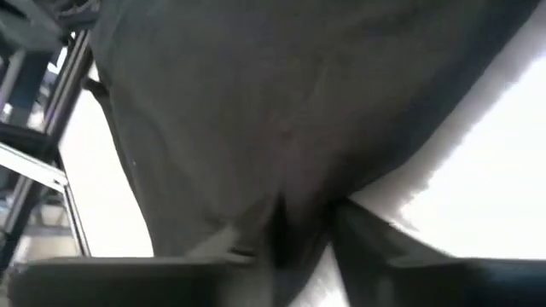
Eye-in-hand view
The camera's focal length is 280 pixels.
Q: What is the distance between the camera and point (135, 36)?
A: 24.3 centimetres.
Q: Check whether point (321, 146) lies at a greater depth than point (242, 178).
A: Nope.
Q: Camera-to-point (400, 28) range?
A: 10.4 centimetres.
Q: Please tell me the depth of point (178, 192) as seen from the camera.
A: 17.0 centimetres.
